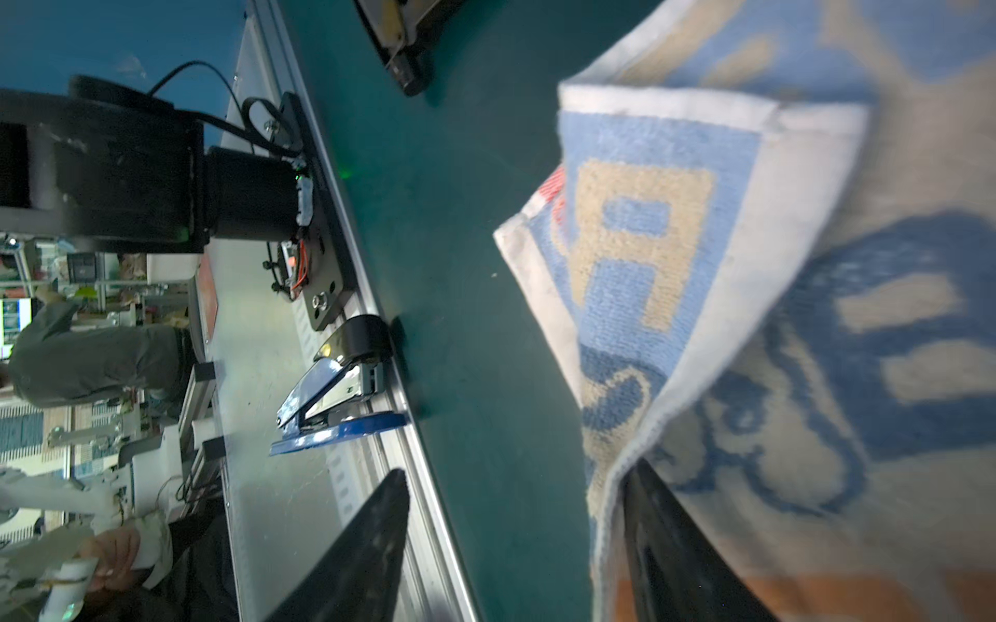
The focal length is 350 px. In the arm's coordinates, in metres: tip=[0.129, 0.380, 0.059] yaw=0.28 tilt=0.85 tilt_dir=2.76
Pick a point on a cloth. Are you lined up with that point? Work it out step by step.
Cloth: at (814, 424)
Going straight down, the gripper lands at: (583, 430)
Error right in the image ≈ 0.065 m
Error up in the image ≈ 0.019 m
Image right, in the arm's axes = (cos(yaw), sin(yaw)) = (cos(0.28), sin(0.28)) = (0.961, 0.276)
Image up, in the arm's axes = (-sin(yaw), cos(yaw)) = (-0.276, 0.961)
Move = error right * image right + error up * image up = 0.065 * (0.961, 0.276) + 0.019 * (-0.276, 0.961) = (0.057, 0.036) m
New position = tip + move = (0.129, 0.380) + (0.057, 0.036) = (0.186, 0.416) m
Length of the move = sqrt(0.057^2 + 0.036^2) = 0.067 m
Lined up (within 0.02 m)? 0.067 >= 0.02, so no
